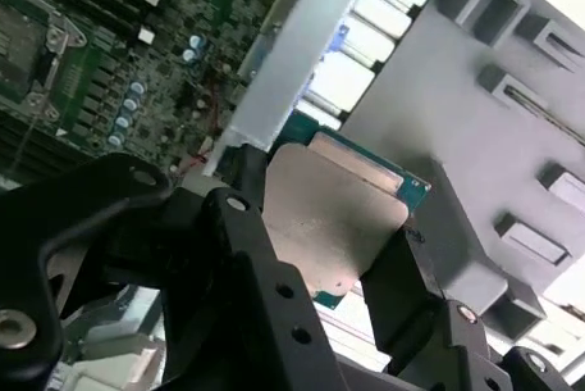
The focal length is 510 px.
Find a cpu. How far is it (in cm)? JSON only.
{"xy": [332, 200], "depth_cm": 14.1}
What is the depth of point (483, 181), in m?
0.368
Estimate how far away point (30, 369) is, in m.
0.058
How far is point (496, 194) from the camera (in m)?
0.372
